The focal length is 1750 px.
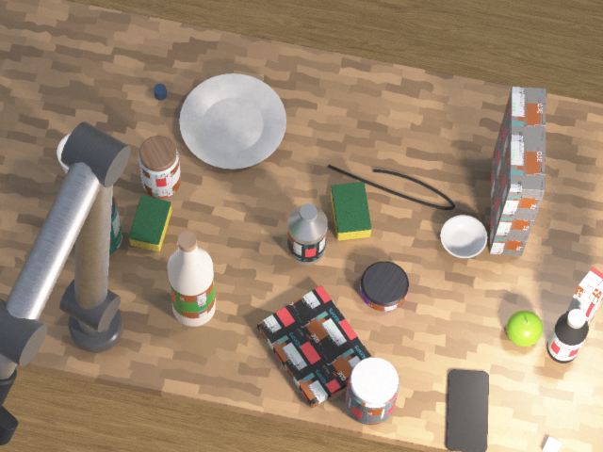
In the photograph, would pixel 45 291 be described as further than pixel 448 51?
No

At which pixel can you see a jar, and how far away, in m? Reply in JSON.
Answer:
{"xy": [159, 167], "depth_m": 3.059}

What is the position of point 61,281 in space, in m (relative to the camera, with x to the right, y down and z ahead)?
(-0.426, 0.098, 3.103)

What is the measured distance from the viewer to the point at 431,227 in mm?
3160

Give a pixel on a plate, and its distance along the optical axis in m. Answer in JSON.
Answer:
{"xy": [233, 121], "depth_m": 3.232}

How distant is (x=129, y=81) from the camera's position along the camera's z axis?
3.265 metres

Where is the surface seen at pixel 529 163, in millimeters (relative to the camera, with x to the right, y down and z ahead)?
(379, -104, 2901)

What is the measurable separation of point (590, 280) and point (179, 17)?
1.593 meters

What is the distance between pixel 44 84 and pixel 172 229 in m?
0.383

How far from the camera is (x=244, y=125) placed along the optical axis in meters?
3.229

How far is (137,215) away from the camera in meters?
3.116

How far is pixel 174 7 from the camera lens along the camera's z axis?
419.1 centimetres

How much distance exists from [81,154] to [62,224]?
106 mm

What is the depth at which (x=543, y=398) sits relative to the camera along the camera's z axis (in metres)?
3.034

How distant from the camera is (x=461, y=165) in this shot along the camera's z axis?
321.0 cm

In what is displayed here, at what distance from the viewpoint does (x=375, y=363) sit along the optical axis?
292.4 centimetres

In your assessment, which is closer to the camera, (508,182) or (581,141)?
(508,182)

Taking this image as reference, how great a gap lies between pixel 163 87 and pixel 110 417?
0.879 meters
